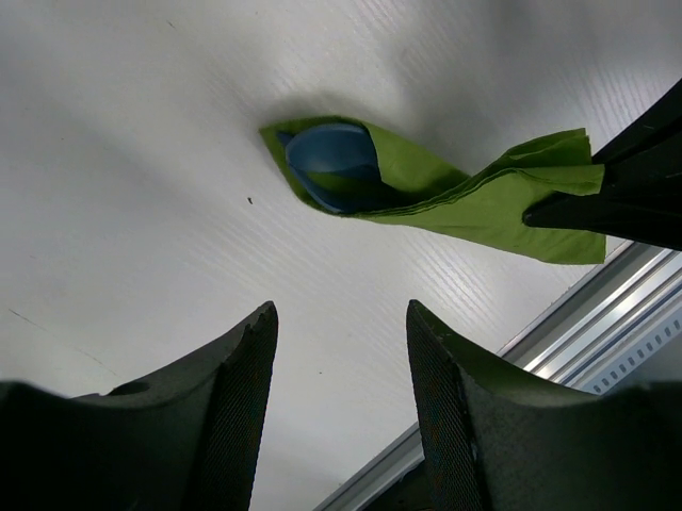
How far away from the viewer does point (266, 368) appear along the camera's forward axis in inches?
5.12

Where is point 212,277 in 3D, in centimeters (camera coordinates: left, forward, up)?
(7.4, 23.9, -1.3)

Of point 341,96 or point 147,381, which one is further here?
point 341,96

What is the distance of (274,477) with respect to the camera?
0.343m

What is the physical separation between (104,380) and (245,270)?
0.362 ft

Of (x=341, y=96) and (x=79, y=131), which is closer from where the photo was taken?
(x=79, y=131)

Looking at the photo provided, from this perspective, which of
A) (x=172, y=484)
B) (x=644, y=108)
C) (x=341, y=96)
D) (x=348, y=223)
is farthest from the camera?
(x=644, y=108)

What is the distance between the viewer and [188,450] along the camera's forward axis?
6.7cm

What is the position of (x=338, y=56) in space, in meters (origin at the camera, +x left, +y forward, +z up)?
(0.002, 0.204, 0.096)

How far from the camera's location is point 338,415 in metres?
0.329

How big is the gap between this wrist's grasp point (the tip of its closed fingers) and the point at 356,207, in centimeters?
8.1

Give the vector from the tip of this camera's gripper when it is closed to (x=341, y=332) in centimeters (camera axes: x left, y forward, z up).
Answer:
(-0.2, 13.8, -3.6)

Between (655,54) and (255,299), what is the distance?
0.291 metres

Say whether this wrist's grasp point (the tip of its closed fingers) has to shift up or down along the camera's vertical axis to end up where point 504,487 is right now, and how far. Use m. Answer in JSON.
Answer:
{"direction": "down", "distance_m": 0.018}

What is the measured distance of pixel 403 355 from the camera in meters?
0.318

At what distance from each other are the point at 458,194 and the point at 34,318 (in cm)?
22.8

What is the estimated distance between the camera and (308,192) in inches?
8.80

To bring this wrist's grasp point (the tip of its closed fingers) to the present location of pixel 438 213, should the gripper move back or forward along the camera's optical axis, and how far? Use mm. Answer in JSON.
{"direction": "forward", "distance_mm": 54}

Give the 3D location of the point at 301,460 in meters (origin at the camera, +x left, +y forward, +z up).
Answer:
(0.033, 0.342, -0.170)

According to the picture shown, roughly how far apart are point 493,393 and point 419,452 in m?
0.355

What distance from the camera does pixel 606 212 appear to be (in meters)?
0.189

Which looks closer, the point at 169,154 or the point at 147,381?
the point at 147,381

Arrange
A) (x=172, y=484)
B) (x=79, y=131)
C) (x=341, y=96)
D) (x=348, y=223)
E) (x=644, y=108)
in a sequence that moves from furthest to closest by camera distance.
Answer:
(x=644, y=108), (x=348, y=223), (x=341, y=96), (x=79, y=131), (x=172, y=484)

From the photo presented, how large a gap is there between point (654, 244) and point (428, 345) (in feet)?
0.502

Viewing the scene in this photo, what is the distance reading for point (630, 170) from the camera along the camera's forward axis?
169 mm

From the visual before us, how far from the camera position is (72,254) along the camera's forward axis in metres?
0.210

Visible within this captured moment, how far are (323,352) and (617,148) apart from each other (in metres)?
0.208
